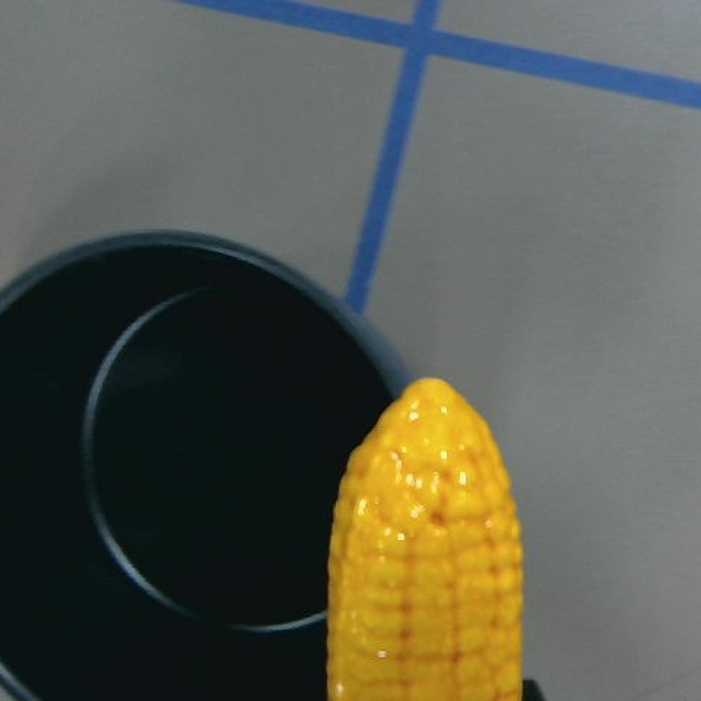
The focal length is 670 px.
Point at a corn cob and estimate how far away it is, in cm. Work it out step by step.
Position in the image: (425, 536)
Endpoints: (330, 539), (520, 539)
Apparent size = 520 − 330 = 190 px
True size ≈ 3.8 cm
Distance = focal length × true size / apparent size = 670 × 3.8 / 190 = 13.4 cm
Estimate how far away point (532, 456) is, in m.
0.28
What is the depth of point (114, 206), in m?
0.30
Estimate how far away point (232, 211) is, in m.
0.30
